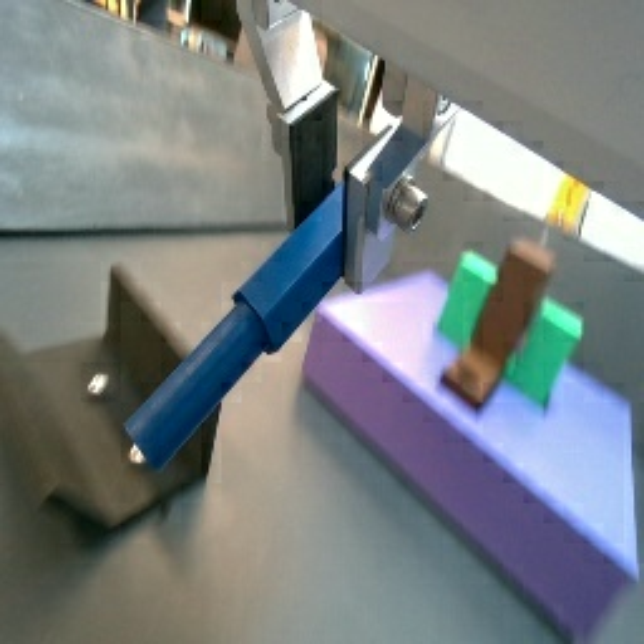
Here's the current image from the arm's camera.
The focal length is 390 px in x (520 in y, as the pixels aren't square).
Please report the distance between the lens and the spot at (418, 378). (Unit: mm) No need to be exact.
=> Estimated at 283 mm.
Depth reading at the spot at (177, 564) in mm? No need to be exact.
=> Its depth is about 190 mm.
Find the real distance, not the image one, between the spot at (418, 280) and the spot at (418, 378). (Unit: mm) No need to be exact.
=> Around 196 mm.
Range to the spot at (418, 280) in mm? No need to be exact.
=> The camera is 461 mm from the spot at (418, 280).
